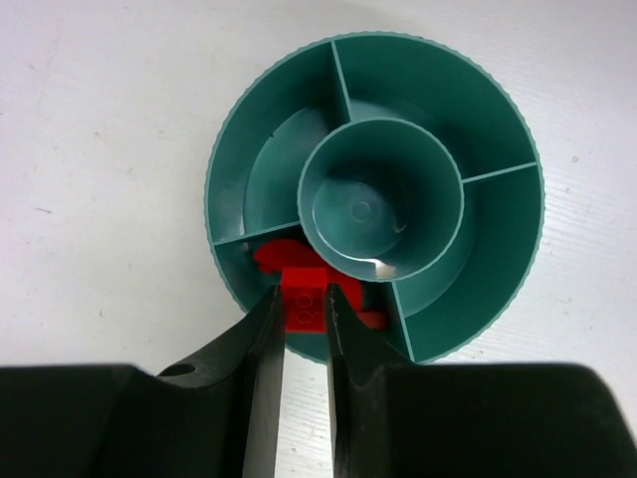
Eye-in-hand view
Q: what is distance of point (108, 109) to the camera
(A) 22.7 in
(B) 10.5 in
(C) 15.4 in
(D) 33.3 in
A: B
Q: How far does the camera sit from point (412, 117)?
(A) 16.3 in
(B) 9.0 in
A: B
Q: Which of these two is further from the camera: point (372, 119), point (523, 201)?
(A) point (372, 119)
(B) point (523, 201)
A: B
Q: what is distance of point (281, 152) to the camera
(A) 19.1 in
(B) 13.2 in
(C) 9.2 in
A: C
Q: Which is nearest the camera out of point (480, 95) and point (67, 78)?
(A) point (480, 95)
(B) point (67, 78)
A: A
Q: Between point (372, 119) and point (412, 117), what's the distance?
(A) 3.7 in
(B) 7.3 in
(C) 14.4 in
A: A
